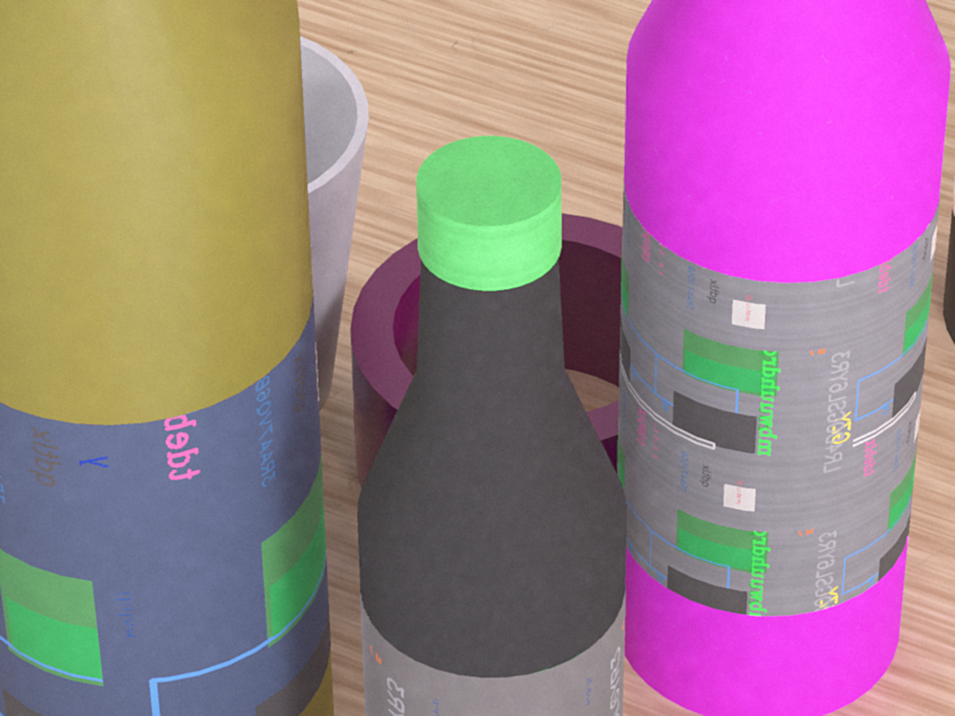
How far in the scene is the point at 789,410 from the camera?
2.974 feet

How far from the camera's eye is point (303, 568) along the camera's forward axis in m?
0.902

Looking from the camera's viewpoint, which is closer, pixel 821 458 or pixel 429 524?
pixel 429 524

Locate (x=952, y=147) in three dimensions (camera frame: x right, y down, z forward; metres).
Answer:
(0.146, -0.065, 1.161)

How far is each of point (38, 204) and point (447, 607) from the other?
12.4 cm

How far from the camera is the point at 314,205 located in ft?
3.281

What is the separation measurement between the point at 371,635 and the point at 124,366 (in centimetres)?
8.3

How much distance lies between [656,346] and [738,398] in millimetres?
24

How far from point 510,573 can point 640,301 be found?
0.394 feet

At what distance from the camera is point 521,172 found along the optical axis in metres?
0.778

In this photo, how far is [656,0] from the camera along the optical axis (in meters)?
0.878

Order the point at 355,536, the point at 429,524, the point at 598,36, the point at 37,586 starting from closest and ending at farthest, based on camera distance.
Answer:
the point at 429,524, the point at 37,586, the point at 355,536, the point at 598,36

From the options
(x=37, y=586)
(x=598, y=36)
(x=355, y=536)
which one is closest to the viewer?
(x=37, y=586)

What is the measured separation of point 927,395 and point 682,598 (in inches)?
5.81

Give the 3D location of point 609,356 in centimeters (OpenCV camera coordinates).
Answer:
(3.8, 0.0, 107.4)

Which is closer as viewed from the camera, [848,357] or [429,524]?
[429,524]

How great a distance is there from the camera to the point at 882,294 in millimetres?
892

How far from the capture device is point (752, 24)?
2.785ft

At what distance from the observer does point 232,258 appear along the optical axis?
82.0cm

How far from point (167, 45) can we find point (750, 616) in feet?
0.823

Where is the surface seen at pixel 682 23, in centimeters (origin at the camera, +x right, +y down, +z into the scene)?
(4.7, -7.6, 86.2)

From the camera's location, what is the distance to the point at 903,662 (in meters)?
0.995
